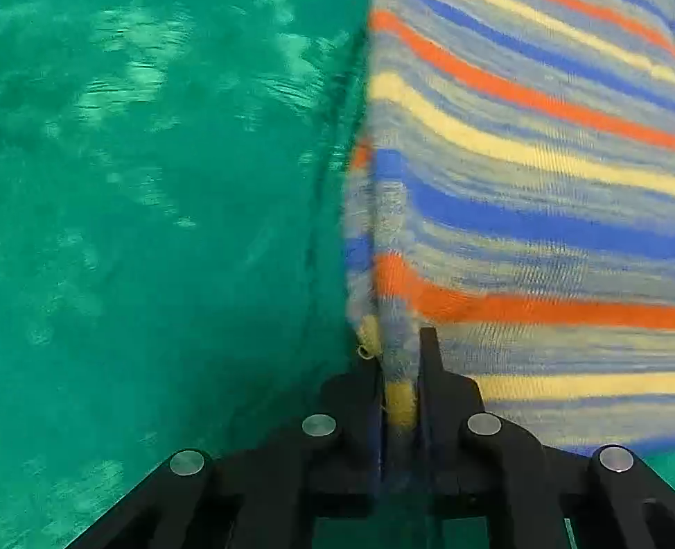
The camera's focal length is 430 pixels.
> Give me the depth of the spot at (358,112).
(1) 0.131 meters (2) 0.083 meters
1
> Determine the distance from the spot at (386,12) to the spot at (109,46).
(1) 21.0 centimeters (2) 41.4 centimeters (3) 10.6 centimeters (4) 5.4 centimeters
3
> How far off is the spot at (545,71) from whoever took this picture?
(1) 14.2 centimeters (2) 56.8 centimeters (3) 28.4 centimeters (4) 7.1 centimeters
1
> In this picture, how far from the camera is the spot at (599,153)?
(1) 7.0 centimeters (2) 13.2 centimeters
2
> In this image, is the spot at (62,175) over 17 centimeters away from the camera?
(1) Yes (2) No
2
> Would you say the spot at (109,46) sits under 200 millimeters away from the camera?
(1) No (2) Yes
2
